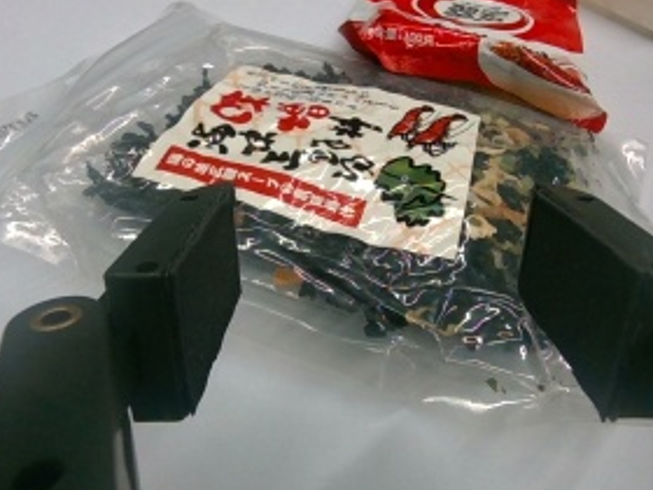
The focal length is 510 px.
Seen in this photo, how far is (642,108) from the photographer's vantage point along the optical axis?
299 mm

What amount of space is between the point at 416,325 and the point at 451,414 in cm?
3.0

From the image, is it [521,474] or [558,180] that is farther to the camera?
[558,180]

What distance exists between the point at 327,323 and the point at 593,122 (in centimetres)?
18.6

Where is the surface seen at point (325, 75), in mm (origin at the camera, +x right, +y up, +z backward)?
(0, 87, -259)

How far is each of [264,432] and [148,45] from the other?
21.3 cm

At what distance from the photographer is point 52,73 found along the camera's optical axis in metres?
0.258

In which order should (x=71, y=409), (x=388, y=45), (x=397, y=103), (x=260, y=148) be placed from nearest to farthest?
(x=71, y=409) < (x=260, y=148) < (x=397, y=103) < (x=388, y=45)

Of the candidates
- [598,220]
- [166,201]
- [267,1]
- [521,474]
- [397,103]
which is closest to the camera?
[598,220]

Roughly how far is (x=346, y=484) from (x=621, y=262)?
3.92 inches

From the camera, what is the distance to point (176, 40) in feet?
0.894

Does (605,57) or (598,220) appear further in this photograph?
(605,57)

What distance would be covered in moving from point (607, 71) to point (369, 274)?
0.881 feet

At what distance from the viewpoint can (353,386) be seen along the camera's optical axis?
0.160 meters

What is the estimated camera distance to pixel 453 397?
0.159 m

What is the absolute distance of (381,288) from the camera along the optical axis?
0.532 feet

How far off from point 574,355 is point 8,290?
0.560 ft

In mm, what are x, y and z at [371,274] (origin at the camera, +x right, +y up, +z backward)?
(15, -9, -165)

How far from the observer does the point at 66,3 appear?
0.309 metres

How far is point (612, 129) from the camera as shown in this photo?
10.95 inches

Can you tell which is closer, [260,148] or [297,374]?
[297,374]

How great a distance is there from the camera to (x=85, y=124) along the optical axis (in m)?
0.213

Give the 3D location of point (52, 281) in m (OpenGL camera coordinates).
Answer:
(-0.092, -0.012, -0.175)
